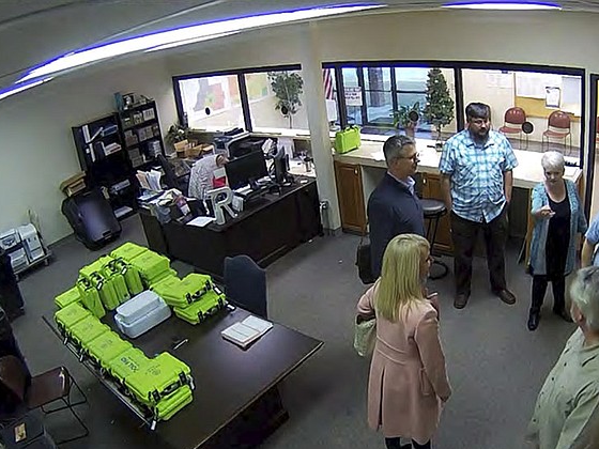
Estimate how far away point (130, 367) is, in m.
3.82
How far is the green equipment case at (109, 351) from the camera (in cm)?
403.5
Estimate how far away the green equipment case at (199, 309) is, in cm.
446.1
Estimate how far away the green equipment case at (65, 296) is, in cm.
467.6
